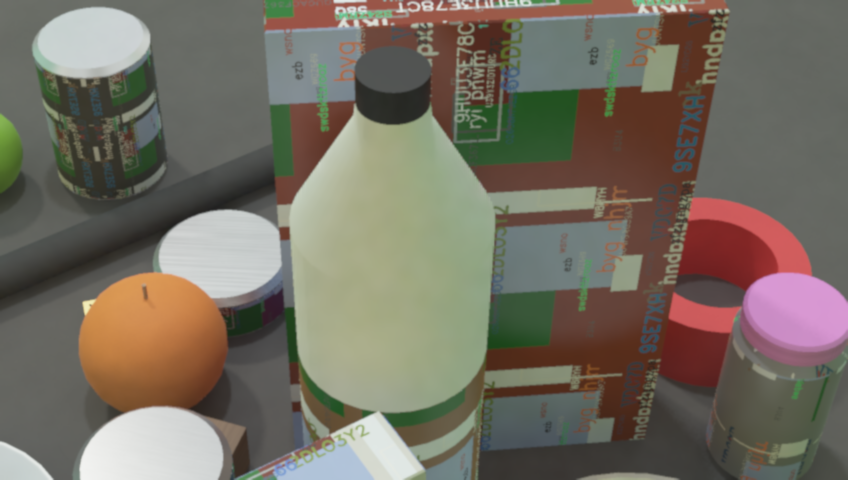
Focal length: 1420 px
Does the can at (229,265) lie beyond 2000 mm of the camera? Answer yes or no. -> no
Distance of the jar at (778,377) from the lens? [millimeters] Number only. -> 727
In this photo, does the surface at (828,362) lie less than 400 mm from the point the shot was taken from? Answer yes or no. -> no
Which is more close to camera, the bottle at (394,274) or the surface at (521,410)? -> bottle at (394,274)
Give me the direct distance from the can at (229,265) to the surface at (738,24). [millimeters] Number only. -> 480
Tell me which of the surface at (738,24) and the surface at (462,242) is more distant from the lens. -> surface at (738,24)
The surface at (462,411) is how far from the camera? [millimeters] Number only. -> 652
